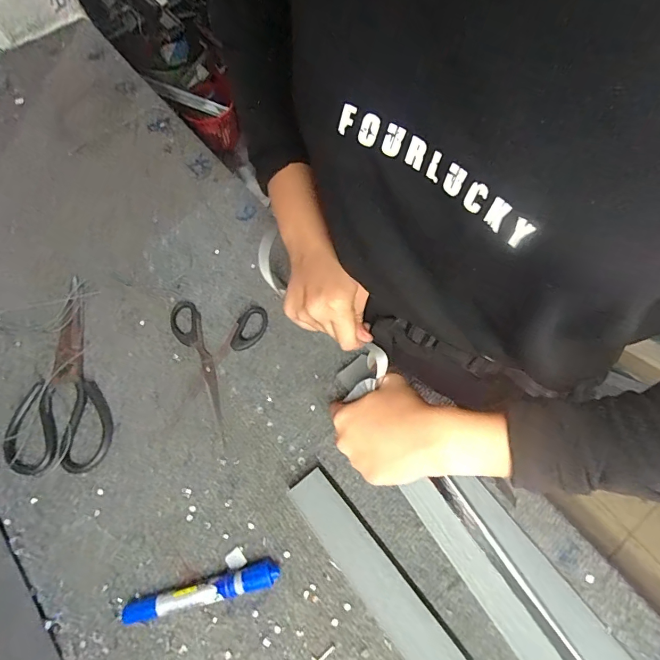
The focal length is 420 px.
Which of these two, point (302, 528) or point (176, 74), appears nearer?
point (302, 528)

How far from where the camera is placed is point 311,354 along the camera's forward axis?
46.0 centimetres

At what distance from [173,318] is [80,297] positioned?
0.374 feet

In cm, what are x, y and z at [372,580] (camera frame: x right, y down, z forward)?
(3.8, 22.3, 37.1)

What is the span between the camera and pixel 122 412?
439 mm

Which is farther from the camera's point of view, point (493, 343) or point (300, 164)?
point (300, 164)

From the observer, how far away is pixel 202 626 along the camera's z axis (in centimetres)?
36.6

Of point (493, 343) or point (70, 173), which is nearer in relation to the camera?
point (493, 343)

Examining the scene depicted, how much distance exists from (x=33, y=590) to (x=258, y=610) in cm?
20.5

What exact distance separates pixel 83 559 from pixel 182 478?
0.357 feet

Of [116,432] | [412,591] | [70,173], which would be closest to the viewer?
[412,591]

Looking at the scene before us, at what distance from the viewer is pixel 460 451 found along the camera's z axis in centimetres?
30.3

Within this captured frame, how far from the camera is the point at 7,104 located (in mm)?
625

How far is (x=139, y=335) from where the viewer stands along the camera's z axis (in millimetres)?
477

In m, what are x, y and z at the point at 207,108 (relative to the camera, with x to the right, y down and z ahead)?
(-0.482, -0.869, 1.638)

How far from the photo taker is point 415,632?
354 millimetres

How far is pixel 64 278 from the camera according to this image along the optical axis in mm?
498

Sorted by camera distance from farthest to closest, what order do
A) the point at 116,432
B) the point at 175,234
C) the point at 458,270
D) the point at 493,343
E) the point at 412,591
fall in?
1. the point at 175,234
2. the point at 116,432
3. the point at 412,591
4. the point at 493,343
5. the point at 458,270

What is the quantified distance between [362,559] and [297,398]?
0.162m

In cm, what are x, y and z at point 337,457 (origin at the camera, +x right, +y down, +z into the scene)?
(0.8, 12.8, 41.7)

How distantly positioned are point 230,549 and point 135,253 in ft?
1.176

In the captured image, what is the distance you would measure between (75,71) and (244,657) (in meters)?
0.804

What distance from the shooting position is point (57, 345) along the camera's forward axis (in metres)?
0.466
